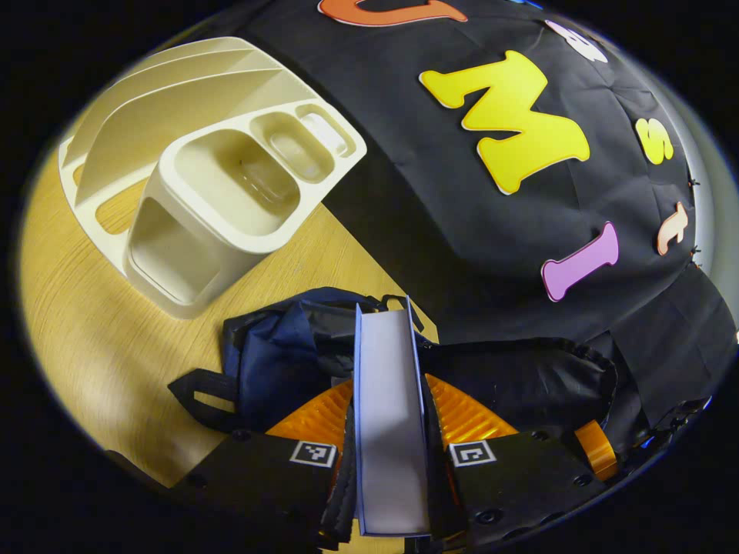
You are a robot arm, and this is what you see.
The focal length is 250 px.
Query: Distance of the spot at pixel [487, 415] relative to the spot at pixel [262, 383]? In cm, please. Reply in plain English.
Result: It's about 16.7 cm.
Query: Say whether the spot at pixel [426, 445] sits closer to the lens than the spot at pixel [525, 208] does.
Result: yes
Query: Work out how far the spot at pixel [487, 415] is from the camera's viewpoint. In cm, please. Reply in plain English.
Result: The spot at pixel [487, 415] sits about 8.5 cm away.
Query: Along the viewing direction, how far away is the spot at pixel [279, 302]? In cm, please. Reply in plain English.
Result: Maybe 24.4 cm.
Query: Of the spot at pixel [262, 383] and the spot at pixel [360, 279], which lies nearer to the camera? Reply in plain English.
Result: The spot at pixel [262, 383], it seems.
Query: Please estimate how far the spot at pixel [273, 126] lies from the spot at pixel [360, 279]. In cm, please. Reply in plain English.
Result: Close to 36.7 cm.
Query: What is the distance between the camera and the spot at pixel [273, 126]? In cm, please. Reply in plain English.
Result: Roughly 16.8 cm.
Query: Estimate the true distance between the spot at pixel [426, 445] and the spot at pixel [525, 208]. In cm, please. Reply in plain English.
Result: I get 53.9 cm.
